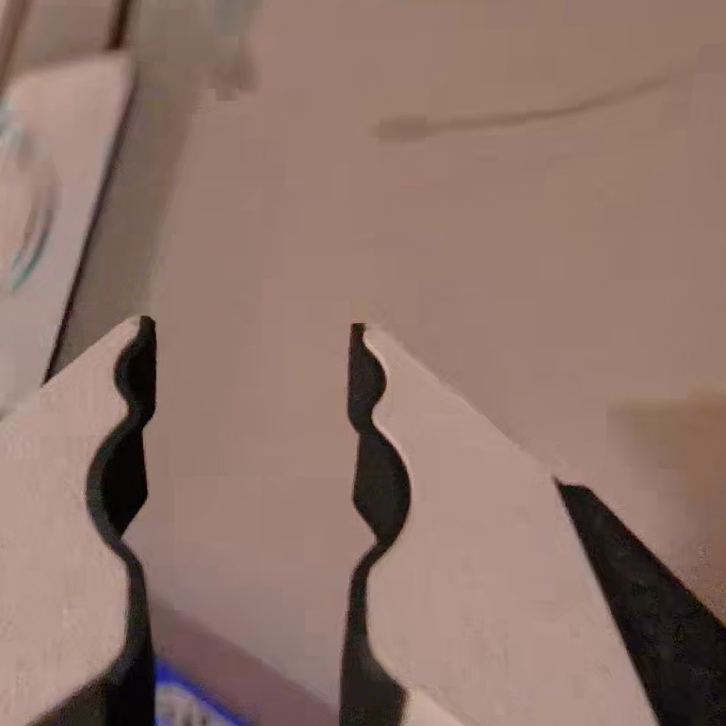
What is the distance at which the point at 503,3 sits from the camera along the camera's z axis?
0.999 feet

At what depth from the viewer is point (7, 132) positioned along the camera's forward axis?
0.504 meters

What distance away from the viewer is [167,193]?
0.396 meters

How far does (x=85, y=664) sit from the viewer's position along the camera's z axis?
66 mm

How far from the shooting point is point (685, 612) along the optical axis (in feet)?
0.270
